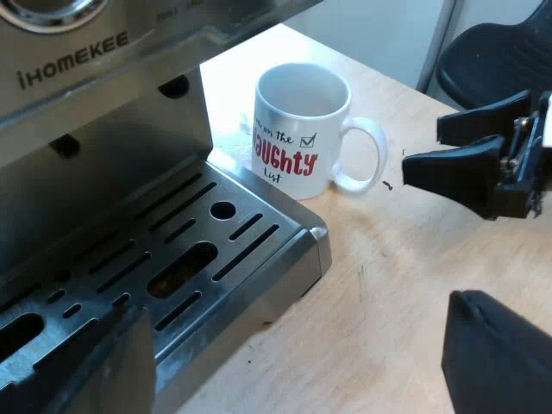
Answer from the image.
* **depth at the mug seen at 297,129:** 412 millimetres
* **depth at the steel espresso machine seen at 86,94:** 170 millimetres
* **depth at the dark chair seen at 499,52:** 1046 millimetres
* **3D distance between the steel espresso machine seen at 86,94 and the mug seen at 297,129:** 255 millimetres
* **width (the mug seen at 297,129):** 108 millimetres
